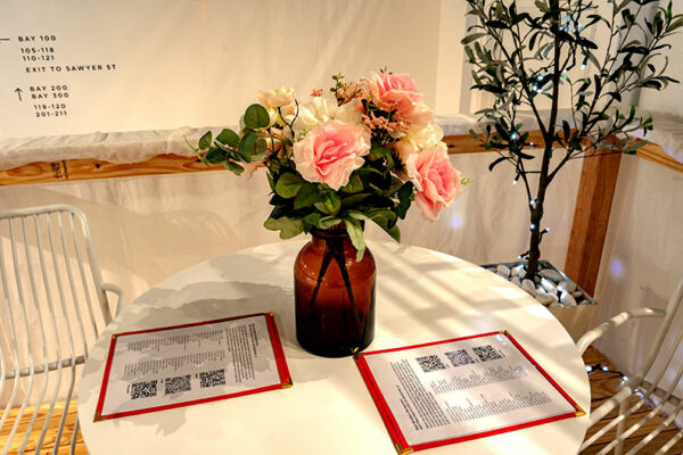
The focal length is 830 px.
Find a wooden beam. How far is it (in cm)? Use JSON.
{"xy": [591, 218], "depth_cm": 234.5}
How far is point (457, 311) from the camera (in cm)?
153.1
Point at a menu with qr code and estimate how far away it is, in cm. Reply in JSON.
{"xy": [190, 365], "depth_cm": 137.1}
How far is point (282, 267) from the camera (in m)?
1.673
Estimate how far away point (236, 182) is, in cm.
209.6
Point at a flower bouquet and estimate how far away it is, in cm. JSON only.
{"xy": [342, 182], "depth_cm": 118.9}
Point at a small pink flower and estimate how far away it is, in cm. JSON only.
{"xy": [331, 152], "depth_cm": 118.2}
